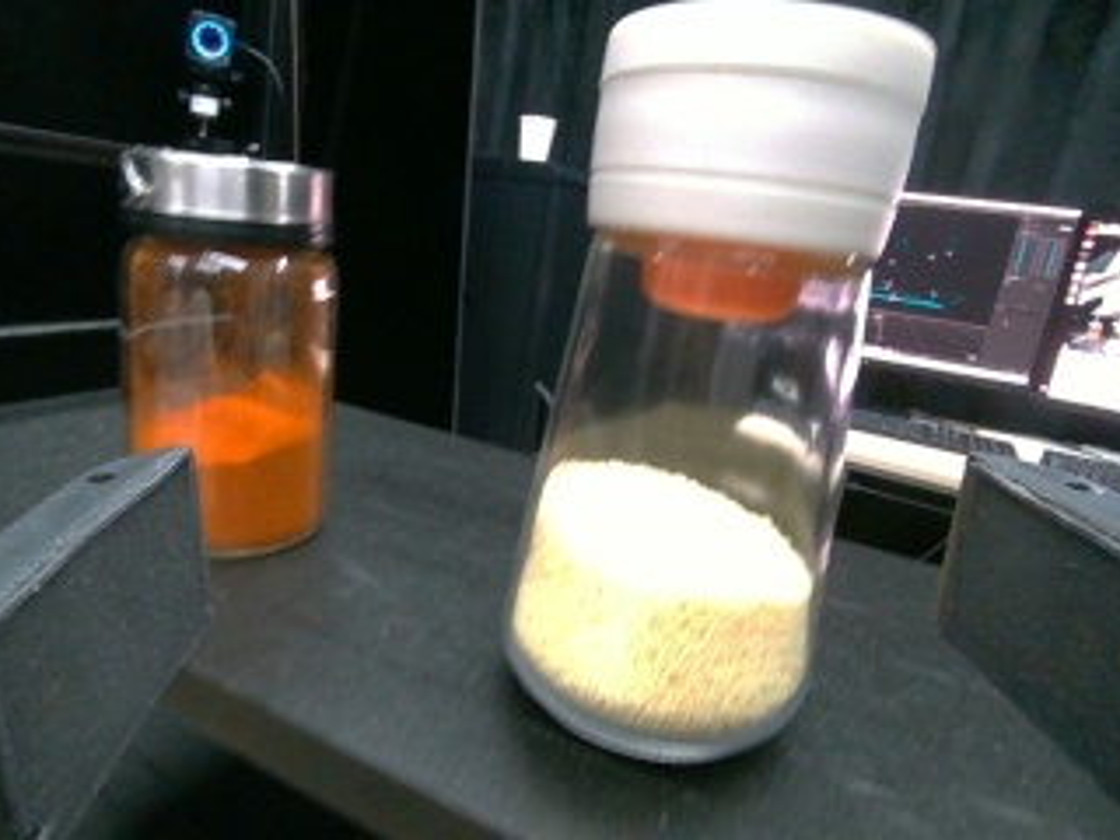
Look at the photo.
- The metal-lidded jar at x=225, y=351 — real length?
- 10.2 cm end to end.
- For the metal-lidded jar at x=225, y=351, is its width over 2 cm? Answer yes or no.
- yes
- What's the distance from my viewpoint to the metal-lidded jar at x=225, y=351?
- Roughly 18.9 cm from the viewpoint.
